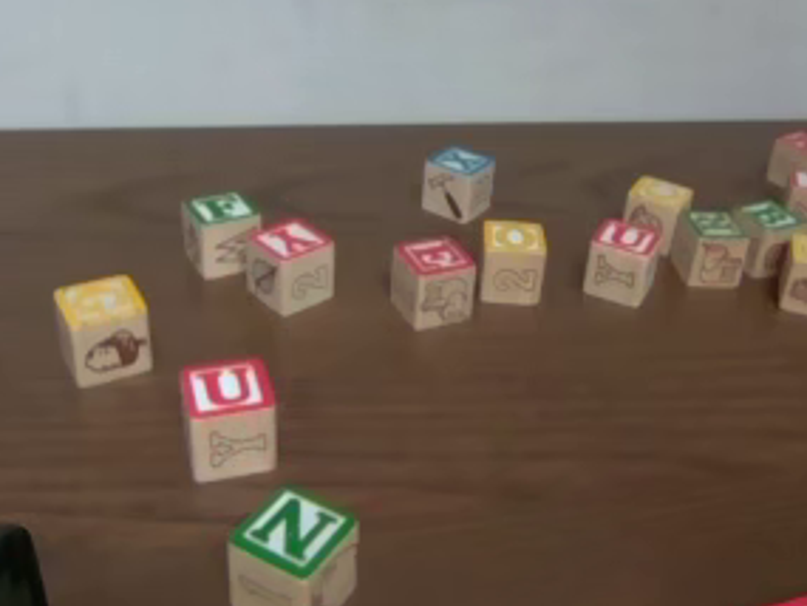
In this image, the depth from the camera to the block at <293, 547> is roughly 27 cm.
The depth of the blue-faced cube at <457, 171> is 51 cm.
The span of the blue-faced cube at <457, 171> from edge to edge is 4 cm.
